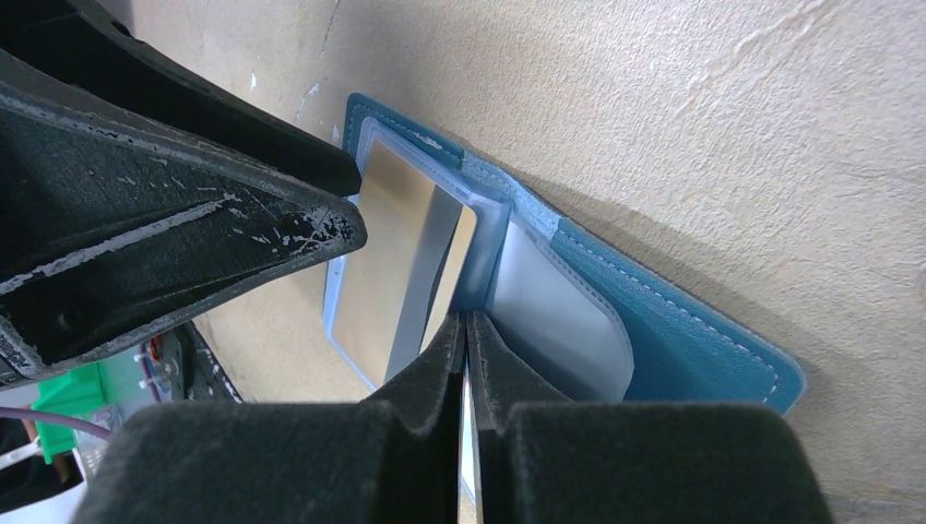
<question>how much distance between gripper fingers and the card holder at (702, 359)
A) 3 in
B) 9 in
C) 16 in
D) 5 in</question>
<answer>A</answer>
